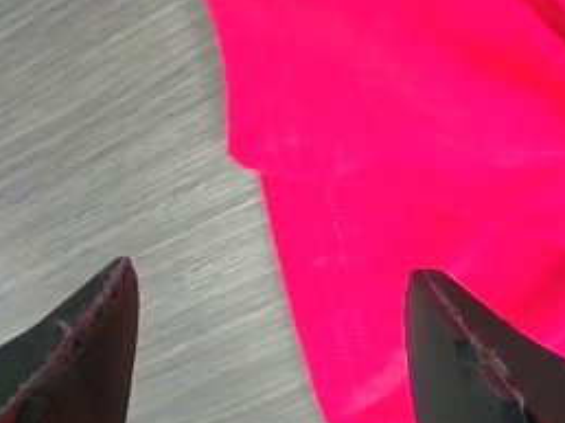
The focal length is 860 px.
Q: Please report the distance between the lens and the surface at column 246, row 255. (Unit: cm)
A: Around 28.3 cm.
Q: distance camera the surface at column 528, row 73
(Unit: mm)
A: It's roughly 213 mm from the lens.
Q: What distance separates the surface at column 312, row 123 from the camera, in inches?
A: Roughly 9.5 in from the viewpoint.
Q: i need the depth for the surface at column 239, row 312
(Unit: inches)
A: About 11.5 in.
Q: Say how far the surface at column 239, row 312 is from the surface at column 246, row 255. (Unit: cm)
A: Close to 2.2 cm.
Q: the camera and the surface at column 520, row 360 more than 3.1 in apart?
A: Yes.
